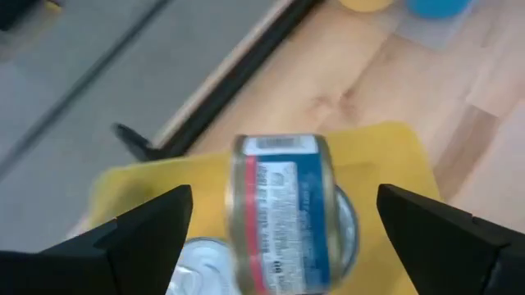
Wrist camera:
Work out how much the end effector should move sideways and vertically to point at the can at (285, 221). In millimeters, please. 3 mm to the left / 2 mm down
